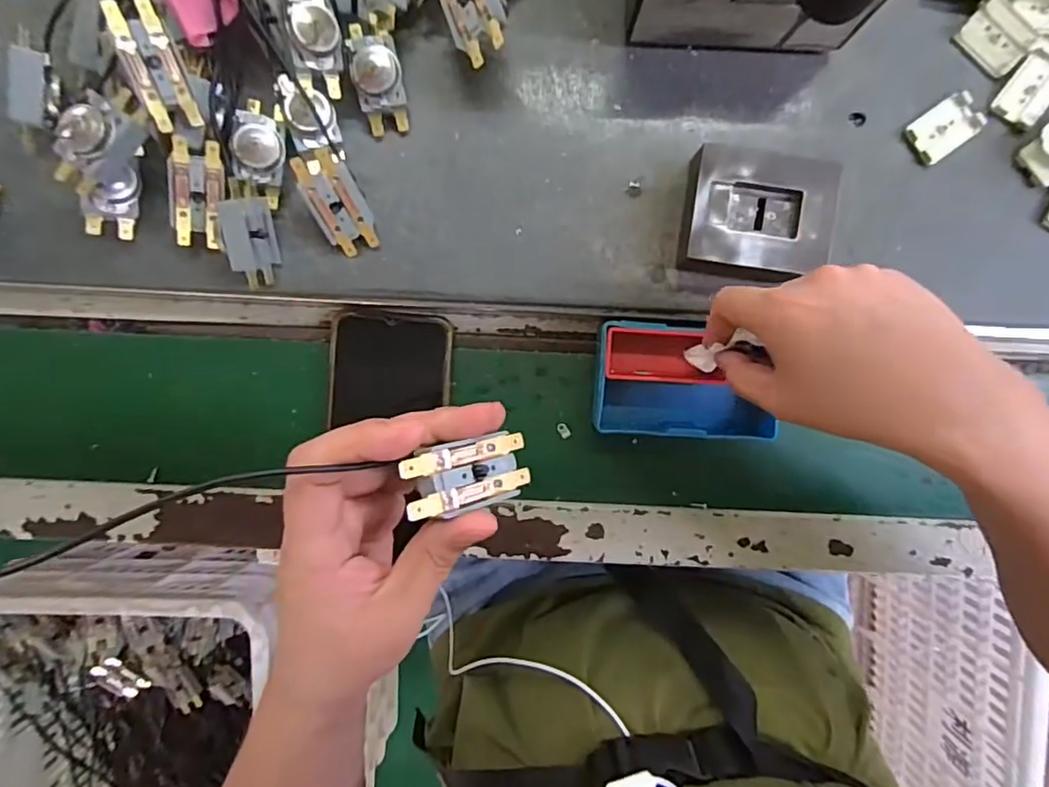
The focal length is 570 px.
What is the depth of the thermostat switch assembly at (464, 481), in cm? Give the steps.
Edge pixels: (397, 472), (524, 444)
Real size ~ 5.1 cm
Size in the image = sqrt((524 - 397)**2 + (472 - 444)**2) = 130 px
Distance from the camera = focal length * real size / size in the image = 570 * 5.1 / 130 = 22.4 cm
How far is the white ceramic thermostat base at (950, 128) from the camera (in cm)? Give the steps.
Edge pixels: (917, 159), (983, 112)
Real size ~ 4.8 cm
Size in the image = sqrt((983 - 917)**2 + (159 - 112)**2) = 81 px
Distance from the camera = focal length * real size / size in the image = 570 * 4.8 / 81 = 33.8 cm
